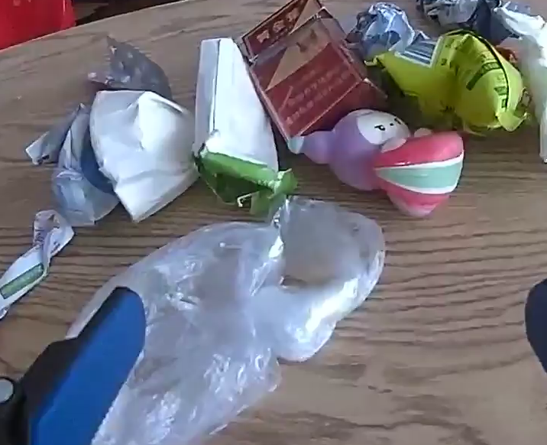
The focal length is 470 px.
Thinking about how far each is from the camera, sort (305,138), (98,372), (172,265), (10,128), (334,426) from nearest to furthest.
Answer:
(98,372) → (334,426) → (172,265) → (305,138) → (10,128)

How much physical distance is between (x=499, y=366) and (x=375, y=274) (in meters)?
0.069

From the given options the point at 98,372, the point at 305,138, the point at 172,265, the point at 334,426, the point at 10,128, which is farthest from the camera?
the point at 10,128

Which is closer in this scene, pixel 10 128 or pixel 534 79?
pixel 534 79

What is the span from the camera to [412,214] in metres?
0.214

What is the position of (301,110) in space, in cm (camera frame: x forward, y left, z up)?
(24.6, -1.4, 6.0)

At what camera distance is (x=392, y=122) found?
8.59 inches

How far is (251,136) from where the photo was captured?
0.234 metres

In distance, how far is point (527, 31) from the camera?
9.04 inches

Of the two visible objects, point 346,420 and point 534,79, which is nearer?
point 346,420

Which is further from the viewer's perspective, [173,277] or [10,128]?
[10,128]

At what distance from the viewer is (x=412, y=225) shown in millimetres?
226

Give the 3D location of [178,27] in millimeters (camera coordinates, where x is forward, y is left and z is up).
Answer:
(415, 95, 182)

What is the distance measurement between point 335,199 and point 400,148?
5.5 centimetres

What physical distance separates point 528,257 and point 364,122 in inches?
4.03

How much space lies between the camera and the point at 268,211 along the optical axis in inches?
9.25

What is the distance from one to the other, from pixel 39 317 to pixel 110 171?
102mm

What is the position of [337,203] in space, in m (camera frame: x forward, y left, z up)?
(0.246, -0.033, 0.010)

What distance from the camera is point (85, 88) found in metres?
0.389

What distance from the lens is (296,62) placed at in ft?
0.847

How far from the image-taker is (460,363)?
0.591ft

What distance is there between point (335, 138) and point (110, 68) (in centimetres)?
25.0

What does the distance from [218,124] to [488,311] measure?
15.2 centimetres
